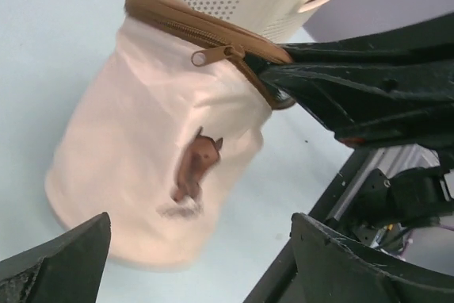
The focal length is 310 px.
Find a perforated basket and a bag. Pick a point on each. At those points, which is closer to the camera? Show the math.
Perforated basket: at (273, 15), depth: about 44.4 cm
Bag: at (162, 136), depth: about 22.2 cm
Comparison: 22.2 < 44.4
Closer to the camera: bag
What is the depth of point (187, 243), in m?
0.280
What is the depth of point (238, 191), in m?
0.477
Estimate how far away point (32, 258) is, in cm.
9.1
